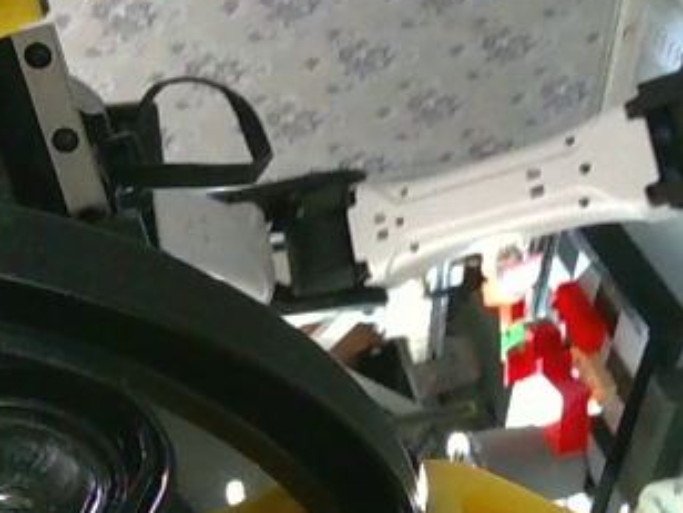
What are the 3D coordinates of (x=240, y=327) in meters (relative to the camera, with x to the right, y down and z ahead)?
(-0.008, 0.005, 0.066)

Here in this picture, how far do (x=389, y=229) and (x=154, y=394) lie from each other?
1.529 ft

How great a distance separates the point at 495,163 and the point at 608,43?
0.355 m

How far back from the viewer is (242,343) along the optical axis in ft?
0.214

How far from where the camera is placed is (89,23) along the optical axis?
0.665 m

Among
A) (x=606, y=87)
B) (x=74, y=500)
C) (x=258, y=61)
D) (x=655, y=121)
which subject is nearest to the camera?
(x=74, y=500)

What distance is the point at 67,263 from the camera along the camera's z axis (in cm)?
6.2

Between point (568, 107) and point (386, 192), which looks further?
point (568, 107)

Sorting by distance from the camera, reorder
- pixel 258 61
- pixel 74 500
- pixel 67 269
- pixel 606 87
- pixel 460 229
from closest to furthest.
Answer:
1. pixel 67 269
2. pixel 74 500
3. pixel 460 229
4. pixel 258 61
5. pixel 606 87

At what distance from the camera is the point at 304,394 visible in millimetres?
67

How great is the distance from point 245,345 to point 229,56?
67.3cm

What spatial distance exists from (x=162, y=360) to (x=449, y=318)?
1471mm

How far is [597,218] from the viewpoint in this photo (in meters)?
0.466

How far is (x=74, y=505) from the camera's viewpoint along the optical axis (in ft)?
0.331

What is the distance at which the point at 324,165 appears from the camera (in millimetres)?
803

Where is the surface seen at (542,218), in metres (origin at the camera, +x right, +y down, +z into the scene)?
(0.111, -0.021, 0.475)

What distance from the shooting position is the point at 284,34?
708 millimetres

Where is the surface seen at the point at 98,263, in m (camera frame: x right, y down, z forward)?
(-0.018, 0.000, 0.064)

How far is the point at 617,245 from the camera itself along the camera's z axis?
2.523ft

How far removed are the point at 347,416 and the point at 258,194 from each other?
0.499m

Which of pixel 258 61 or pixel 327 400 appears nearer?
pixel 327 400

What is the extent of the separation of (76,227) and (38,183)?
0.483 feet

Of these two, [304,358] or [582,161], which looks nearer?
[304,358]
